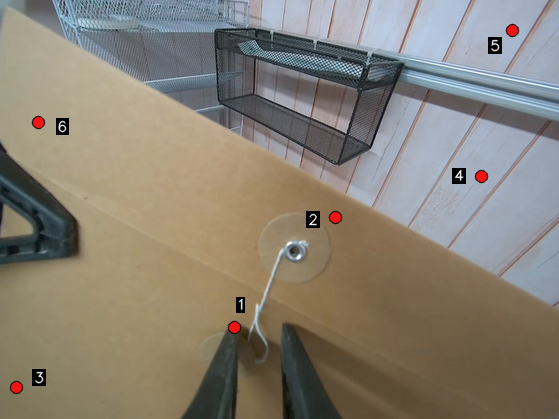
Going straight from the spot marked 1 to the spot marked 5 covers 47.0 centimeters.
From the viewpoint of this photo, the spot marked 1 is 9.6 centimeters away.
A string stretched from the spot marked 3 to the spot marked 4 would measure 56.0 centimeters.
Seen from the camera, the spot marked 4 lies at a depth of 40.0 centimeters.
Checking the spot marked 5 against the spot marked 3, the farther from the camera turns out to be the spot marked 5.
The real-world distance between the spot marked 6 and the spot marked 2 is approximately 11.2 centimeters.
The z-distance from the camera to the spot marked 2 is 8.3 centimeters.
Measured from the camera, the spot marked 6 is 7.8 centimeters away.
